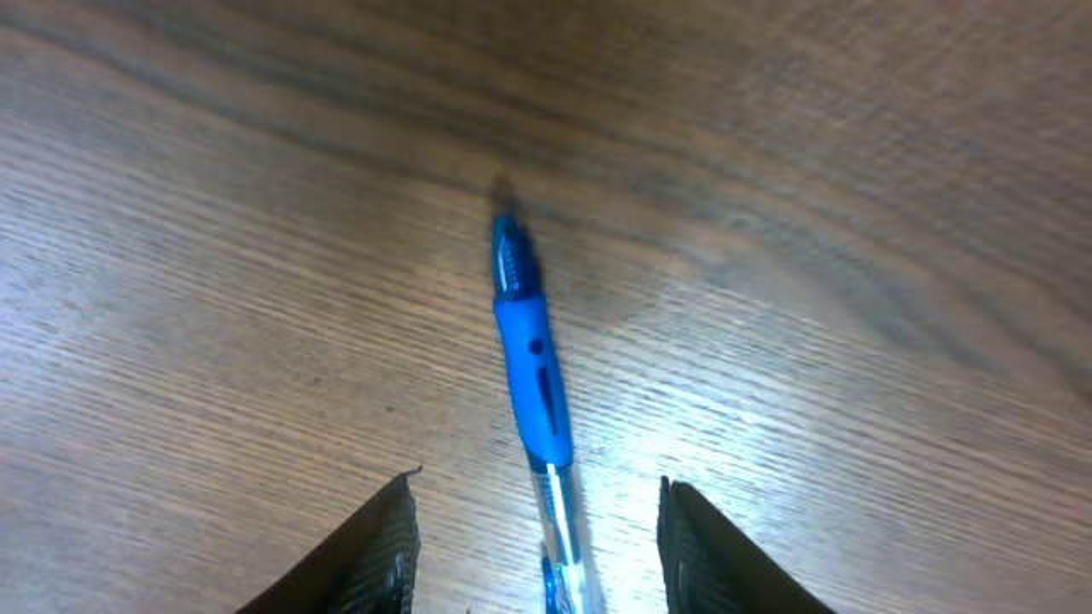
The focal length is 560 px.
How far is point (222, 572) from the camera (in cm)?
15.2
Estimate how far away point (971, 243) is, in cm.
11.2
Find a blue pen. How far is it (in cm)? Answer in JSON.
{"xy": [540, 408], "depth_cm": 11.7}
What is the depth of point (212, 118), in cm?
11.0
